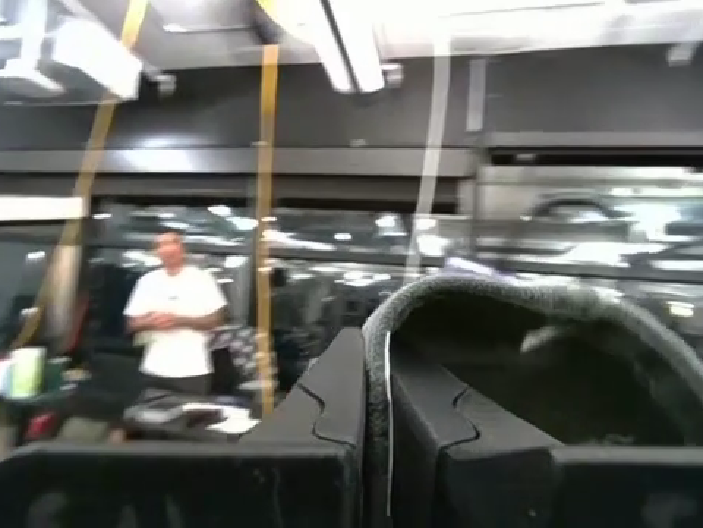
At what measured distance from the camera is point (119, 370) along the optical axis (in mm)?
2388

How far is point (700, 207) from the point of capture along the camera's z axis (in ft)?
10.76

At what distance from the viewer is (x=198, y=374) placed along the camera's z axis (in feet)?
8.88

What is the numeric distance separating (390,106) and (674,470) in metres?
3.65

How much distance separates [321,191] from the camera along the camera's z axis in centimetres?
355.3

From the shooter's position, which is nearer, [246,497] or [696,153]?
[246,497]

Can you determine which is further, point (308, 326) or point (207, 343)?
point (308, 326)

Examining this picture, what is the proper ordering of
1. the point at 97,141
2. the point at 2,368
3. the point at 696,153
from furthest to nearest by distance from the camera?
1. the point at 97,141
2. the point at 696,153
3. the point at 2,368

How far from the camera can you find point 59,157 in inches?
154.22

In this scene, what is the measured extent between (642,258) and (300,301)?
2365mm

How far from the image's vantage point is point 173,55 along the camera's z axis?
359.1cm

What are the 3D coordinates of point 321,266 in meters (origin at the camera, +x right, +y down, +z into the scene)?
(-0.233, 0.017, 3.576)

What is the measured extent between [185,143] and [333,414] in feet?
13.20

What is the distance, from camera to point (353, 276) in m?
3.53

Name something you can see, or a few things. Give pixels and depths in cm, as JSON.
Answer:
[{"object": "person", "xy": [177, 330], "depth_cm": 273.5}]

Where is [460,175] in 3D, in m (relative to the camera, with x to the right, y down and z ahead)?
(0.772, -0.633, 3.469)

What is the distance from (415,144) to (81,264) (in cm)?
299.8

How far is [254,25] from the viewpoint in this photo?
10.550 feet
